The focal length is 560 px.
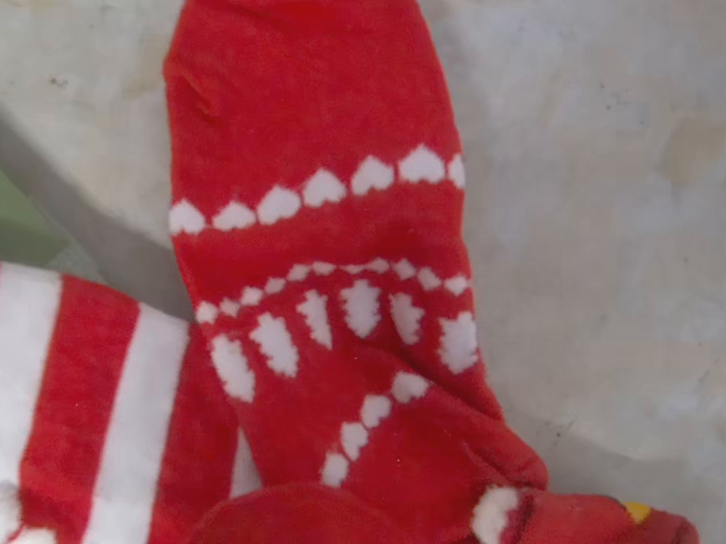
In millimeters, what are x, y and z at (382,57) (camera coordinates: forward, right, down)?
(136, 3, -45)

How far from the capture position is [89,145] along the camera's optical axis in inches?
5.46

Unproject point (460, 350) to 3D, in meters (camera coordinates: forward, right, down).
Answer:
(0.138, 0.023, 0.019)

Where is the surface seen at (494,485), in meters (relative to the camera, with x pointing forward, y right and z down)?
(0.142, 0.032, 0.051)

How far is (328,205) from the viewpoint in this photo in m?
0.132

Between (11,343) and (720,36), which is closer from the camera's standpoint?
(11,343)

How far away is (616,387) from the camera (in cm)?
16.8

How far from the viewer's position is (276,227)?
13.1 cm

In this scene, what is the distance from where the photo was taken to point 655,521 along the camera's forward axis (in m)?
0.155

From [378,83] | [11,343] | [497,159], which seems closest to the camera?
[11,343]

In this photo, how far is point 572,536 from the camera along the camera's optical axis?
0.143 meters

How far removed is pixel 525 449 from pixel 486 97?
0.086 metres

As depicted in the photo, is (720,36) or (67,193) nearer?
(67,193)

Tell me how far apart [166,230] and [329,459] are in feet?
0.224

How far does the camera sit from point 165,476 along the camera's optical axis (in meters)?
0.120

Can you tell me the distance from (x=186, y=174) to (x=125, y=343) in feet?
0.126

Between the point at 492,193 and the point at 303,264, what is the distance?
5.8 cm

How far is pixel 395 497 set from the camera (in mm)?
134

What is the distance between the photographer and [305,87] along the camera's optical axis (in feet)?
0.434

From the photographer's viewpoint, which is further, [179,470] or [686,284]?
[686,284]

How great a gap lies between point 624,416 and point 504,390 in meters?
0.037

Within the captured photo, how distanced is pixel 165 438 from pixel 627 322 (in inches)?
5.08

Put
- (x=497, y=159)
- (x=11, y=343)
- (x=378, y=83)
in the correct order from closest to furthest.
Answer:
(x=11, y=343), (x=378, y=83), (x=497, y=159)
